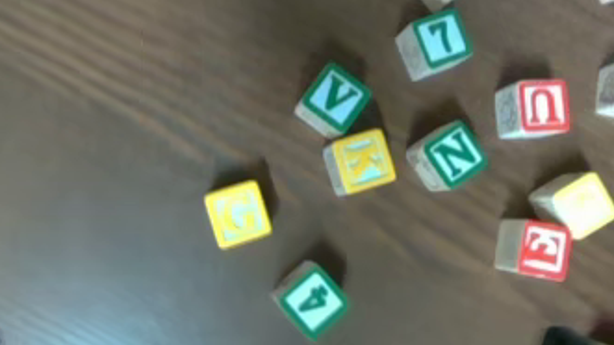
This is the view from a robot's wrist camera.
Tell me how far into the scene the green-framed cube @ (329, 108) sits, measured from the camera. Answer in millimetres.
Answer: 338 mm
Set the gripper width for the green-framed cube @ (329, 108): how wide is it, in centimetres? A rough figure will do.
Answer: 3 cm
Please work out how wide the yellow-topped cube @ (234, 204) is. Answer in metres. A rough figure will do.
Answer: 0.03 m
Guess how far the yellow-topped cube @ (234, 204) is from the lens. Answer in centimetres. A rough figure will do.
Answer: 33 cm
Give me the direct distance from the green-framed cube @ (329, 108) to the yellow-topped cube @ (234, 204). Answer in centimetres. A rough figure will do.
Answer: 8 cm
